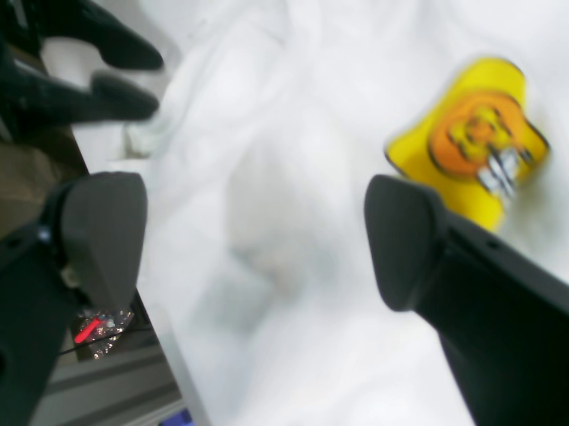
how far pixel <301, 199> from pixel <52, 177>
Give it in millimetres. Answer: approximately 860 millimetres
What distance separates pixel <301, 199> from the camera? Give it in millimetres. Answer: approximately 264 millimetres
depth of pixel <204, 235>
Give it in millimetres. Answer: approximately 271 millimetres
